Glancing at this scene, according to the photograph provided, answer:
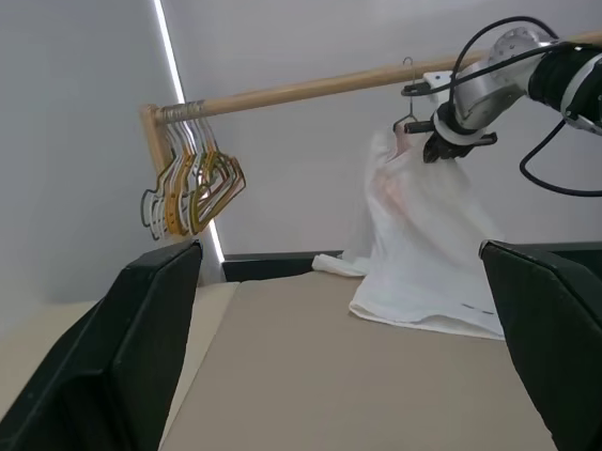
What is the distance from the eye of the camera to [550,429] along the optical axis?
0.077m

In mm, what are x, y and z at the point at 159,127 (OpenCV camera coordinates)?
(-236, -164, 703)

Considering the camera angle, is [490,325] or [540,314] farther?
[490,325]

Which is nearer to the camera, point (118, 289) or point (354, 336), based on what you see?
point (118, 289)

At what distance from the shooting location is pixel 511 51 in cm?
42.1

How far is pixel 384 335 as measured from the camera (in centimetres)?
51.3

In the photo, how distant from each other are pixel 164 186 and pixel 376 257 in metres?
0.361

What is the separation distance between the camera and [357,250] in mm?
753

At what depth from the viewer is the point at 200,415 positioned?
0.426m

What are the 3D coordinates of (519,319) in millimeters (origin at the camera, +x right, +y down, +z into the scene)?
(46, 20, 88)

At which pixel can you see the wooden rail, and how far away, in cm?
[311,86], 71.2 cm

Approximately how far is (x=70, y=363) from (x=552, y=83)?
443 mm

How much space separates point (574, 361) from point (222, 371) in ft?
1.549

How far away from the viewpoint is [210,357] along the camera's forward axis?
0.532 m

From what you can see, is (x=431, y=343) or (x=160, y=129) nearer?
(x=431, y=343)

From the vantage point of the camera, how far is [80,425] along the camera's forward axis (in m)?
0.060

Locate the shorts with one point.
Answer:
[418, 243]

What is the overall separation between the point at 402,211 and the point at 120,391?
62.6 centimetres

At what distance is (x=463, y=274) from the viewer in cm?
61.9
